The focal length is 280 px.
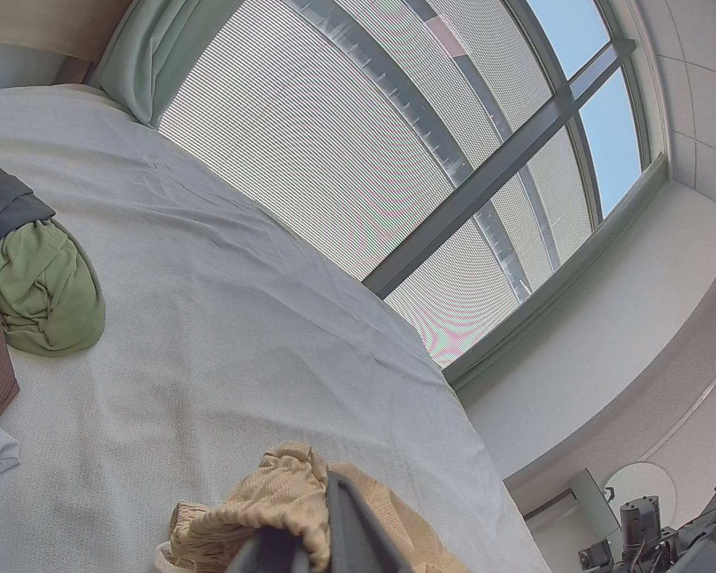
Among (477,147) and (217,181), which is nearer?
(217,181)

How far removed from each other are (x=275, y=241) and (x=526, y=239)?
158.1 cm

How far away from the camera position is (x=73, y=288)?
0.161m

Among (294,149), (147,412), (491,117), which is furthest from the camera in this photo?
(491,117)

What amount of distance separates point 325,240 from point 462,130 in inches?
34.99

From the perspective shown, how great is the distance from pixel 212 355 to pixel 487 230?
5.242 feet

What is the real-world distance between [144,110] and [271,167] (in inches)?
21.04

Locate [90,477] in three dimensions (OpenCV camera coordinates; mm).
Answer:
(-176, 122, 104)

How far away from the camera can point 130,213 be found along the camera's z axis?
345 mm

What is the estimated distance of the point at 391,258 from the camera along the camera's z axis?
1558 mm

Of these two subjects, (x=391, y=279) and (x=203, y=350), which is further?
(x=391, y=279)

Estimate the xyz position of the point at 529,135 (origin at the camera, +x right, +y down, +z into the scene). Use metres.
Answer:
(0.940, -0.833, 1.357)

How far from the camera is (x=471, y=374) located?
6.340ft

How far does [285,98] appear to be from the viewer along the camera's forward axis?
38.58 inches

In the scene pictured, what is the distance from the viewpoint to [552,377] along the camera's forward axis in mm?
1664

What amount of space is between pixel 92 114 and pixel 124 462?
0.853 meters

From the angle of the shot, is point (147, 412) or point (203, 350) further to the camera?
point (203, 350)

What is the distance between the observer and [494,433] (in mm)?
1701

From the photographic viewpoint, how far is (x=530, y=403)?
1.664 meters

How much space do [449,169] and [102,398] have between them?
160.1 cm

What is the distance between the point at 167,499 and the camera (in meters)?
0.138

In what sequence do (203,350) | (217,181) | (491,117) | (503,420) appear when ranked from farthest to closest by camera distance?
1. (503,420)
2. (491,117)
3. (217,181)
4. (203,350)

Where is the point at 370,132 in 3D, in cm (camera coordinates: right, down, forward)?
(6.8, -67.4, 118.1)
